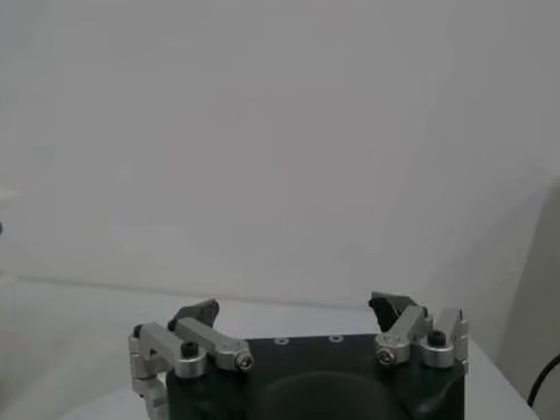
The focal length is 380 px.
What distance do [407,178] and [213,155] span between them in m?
0.269

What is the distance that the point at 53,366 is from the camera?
38.5 centimetres

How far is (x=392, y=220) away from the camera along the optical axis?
21.04 inches

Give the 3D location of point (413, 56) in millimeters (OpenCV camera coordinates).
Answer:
(170, -196, 485)

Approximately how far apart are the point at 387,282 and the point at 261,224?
0.203m

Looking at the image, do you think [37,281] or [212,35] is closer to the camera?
[212,35]

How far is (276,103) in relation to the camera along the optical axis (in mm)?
505

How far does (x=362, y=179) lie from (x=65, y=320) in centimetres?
43.0

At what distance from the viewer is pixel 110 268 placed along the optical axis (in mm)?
565

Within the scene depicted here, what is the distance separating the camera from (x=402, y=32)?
0.480 metres

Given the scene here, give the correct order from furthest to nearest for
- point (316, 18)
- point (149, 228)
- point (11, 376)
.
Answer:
point (149, 228) > point (316, 18) > point (11, 376)

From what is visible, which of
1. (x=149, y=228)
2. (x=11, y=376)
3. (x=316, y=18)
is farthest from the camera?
(x=149, y=228)

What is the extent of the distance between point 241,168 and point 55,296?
32.5 cm

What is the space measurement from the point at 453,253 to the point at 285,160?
0.275m

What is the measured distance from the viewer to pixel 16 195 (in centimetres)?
27.2

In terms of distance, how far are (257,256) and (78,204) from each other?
27.1 cm

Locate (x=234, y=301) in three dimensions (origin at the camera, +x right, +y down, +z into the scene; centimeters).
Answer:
(-6.8, 13.6, 55.9)

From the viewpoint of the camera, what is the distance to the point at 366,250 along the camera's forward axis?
546mm

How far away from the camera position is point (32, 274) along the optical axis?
1.880 feet

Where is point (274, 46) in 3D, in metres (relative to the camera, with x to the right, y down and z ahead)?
(-0.008, -0.211, 0.489)

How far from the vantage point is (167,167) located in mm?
529

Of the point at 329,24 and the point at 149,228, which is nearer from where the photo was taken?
the point at 329,24
